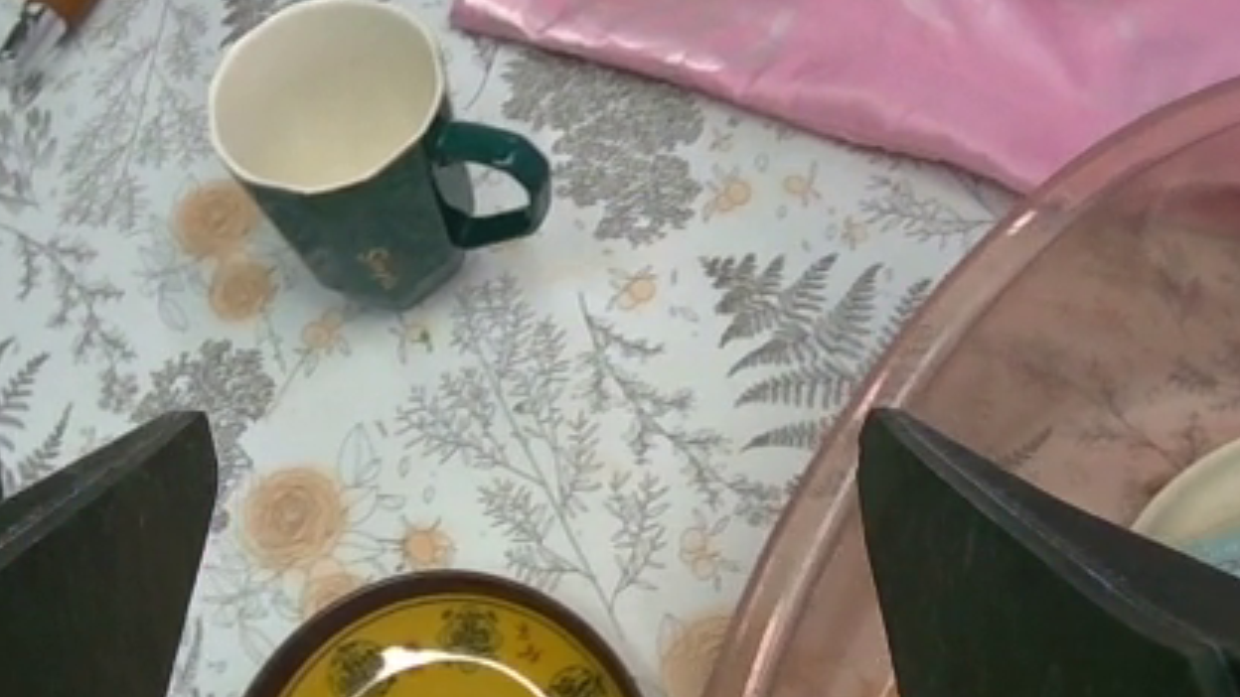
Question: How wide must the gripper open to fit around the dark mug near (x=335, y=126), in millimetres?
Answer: 74

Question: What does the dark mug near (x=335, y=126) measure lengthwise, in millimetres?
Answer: 115

